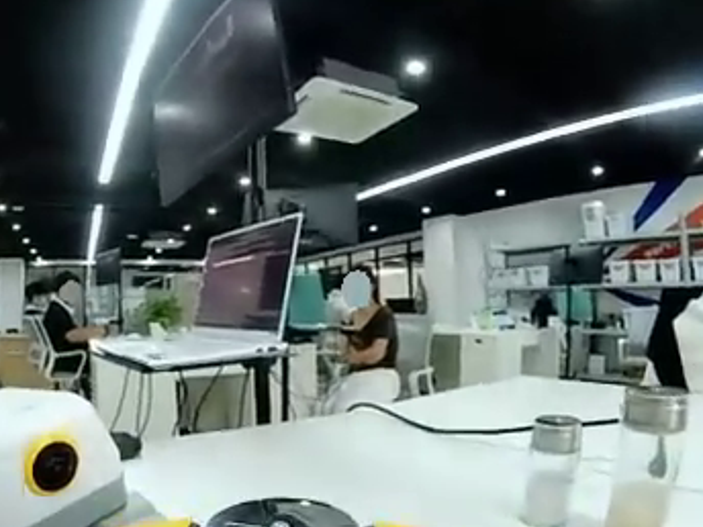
Q1. Estimate depth: the spot at pixel (11, 289). Give it in feet.
A1. 15.7

Q2. Is the distance from the camera to the spot at pixel (334, 389) smaller than the distance from the camera to the laptop located at (246, 274)?
A2. no

Q3. Would you say the spot at pixel (503, 229) sits under 28 feet away from the camera?
A3. yes

Q4. The spot at pixel (56, 156) is how far from the laptop located at (246, 274)? Give it in feet.
A4. 14.6

Q5. Let me know the depth of the spot at pixel (469, 72). Give it in feet.
A5. 10.8

Q6. Let me know the depth of the spot at pixel (56, 156). Give it in feet.
A6. 12.7

Q7. Find the real distance, not the image one, between the spot at pixel (503, 229) and the spot at pixel (332, 43). Give it in feet.
A7. 11.6

Q8. Could you estimate how far the spot at pixel (227, 215) is from the camera? Give it in feet.
A8. 17.5

